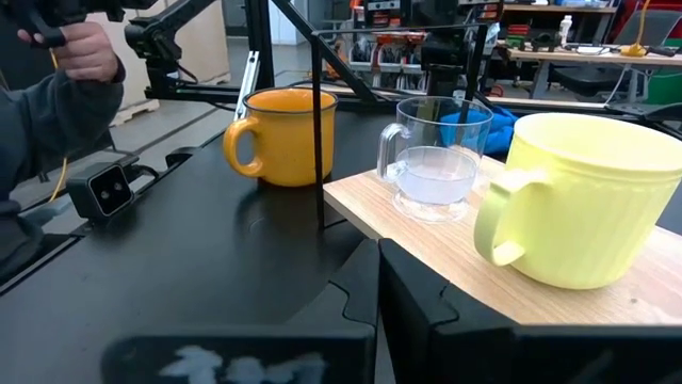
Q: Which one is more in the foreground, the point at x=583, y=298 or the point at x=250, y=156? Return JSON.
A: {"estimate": "point at x=583, y=298"}
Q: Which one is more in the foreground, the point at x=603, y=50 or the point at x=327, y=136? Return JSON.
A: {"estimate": "point at x=327, y=136"}
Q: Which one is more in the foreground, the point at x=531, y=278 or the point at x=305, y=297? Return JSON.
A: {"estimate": "point at x=531, y=278"}
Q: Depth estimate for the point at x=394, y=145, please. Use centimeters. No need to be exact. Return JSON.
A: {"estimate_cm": 25}
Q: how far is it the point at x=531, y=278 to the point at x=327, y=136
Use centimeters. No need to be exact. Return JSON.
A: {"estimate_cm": 25}
